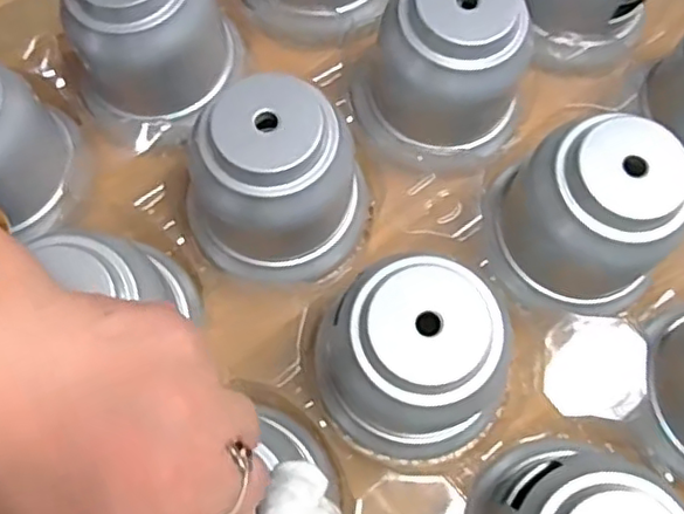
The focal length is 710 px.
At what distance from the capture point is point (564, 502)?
25.5 cm

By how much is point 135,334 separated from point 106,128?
21.1 cm

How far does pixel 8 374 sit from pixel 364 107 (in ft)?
0.835

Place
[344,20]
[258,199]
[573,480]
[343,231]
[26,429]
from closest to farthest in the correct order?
[26,429]
[573,480]
[258,199]
[343,231]
[344,20]

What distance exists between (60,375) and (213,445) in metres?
0.042

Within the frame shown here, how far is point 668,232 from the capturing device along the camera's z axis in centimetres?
29.4

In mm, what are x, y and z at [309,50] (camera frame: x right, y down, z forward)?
(-19, -119, 412)

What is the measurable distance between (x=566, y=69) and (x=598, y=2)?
0.039 m

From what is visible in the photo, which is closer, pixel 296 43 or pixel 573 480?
pixel 573 480

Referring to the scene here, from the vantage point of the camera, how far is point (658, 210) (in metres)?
0.289

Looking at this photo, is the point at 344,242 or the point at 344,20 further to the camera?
the point at 344,20

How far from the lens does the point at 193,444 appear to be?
17.9cm

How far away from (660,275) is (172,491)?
0.910ft

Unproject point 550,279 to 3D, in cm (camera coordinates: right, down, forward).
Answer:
(10.0, 1.1, 34.4)

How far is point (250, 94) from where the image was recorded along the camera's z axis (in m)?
0.299

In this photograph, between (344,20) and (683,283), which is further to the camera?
(344,20)

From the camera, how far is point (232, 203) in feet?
0.999

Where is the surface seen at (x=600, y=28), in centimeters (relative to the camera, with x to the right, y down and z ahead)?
(14.1, -12.5, 39.1)

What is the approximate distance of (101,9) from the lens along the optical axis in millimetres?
319

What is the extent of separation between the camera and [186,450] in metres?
0.177

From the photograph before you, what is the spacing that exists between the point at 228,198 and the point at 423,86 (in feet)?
0.362

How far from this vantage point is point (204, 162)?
0.301 m

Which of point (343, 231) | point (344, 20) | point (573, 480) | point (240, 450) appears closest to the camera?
point (240, 450)
